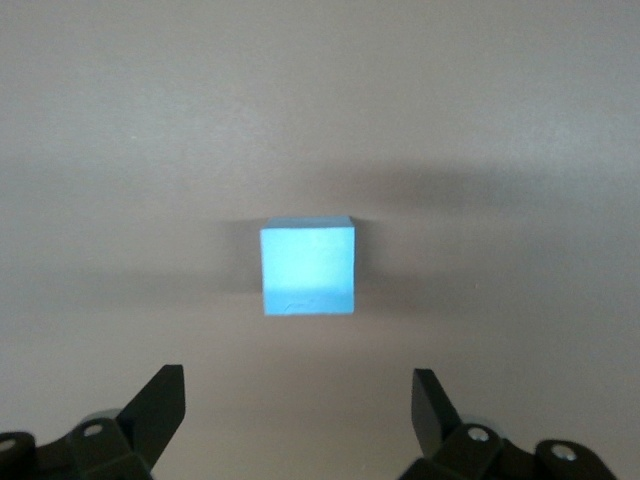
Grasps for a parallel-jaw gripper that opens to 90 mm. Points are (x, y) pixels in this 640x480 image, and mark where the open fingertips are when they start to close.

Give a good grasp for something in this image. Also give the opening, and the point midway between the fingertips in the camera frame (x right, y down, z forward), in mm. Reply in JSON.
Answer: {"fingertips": [[253, 260], [366, 259]], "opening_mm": 82, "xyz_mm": [-10, 11, 284]}

